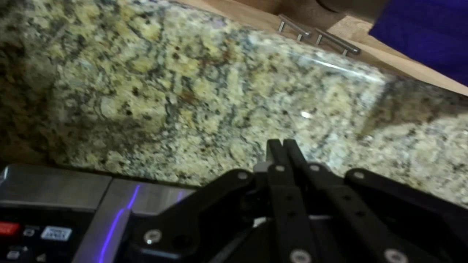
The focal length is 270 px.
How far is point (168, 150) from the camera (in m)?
0.307
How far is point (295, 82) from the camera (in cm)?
27.8
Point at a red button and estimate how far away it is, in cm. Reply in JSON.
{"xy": [8, 228], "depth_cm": 21.1}
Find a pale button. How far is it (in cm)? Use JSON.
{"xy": [56, 233], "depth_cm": 21.9}
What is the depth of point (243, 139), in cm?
30.9
